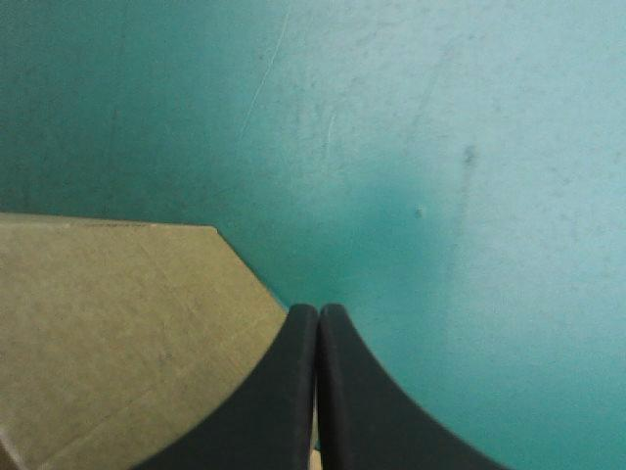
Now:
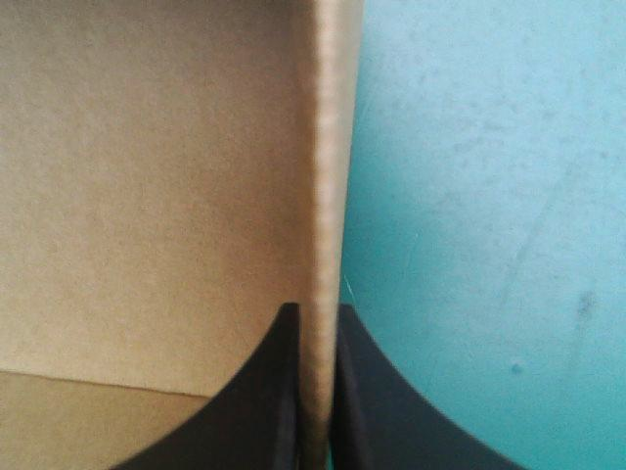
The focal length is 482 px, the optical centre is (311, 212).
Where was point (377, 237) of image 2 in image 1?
[304, 119]
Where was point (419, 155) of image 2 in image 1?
[331, 50]
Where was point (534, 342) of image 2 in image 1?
[431, 191]
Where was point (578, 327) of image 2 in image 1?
[464, 175]
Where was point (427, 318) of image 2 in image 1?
[348, 181]
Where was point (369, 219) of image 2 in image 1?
[297, 105]
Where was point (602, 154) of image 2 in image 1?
[468, 35]
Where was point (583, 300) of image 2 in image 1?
[466, 152]
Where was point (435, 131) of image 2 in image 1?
[342, 31]
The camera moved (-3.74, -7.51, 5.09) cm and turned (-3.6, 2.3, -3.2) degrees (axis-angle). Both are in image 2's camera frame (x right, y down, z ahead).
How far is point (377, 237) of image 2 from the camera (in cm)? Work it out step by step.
In image 1: (304, 119)
Lens distortion: small
Without the rotation = (304, 119) rotated by (3.6, -2.3, 3.2) degrees = (291, 86)
Parallax in y = 86 - 237 = -151 px
Pixels from centre = 86 - 212 = -126 px
Depth = (focal length · move down - pixels from centre · move ahead) / parallax = (482 · (-7.51) - (-126) · 5.09) / (-151) = (-3619.82 - (-641.34)) / (-151) = -2978.48 / (-151) = 19.7 cm
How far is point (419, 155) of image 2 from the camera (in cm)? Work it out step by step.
In image 1: (331, 50)
Lens distortion: small
Without the rotation = (331, 50) rotated by (3.6, -2.3, 3.2) degrees = (322, 17)
Parallax in y = 17 - 155 = -138 px
Pixels from centre = 17 - 212 = -195 px
Depth = (focal length · move down - pixels from centre · move ahead) / parallax = (482 · (-7.51) - (-195) · 5.09) / (-138) = (-3619.82 - (-992.55)) / (-138) = -2627.27 / (-138) = 19.0 cm
